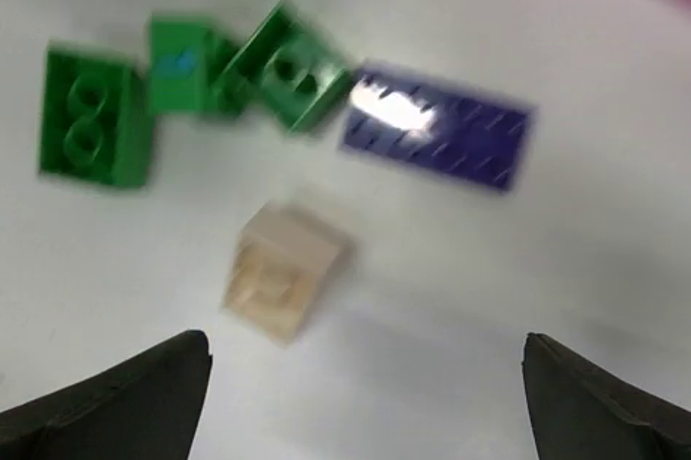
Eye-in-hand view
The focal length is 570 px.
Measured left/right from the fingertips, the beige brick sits 29mm left.
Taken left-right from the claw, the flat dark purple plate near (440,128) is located 25mm right.
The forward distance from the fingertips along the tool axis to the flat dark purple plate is 90mm.
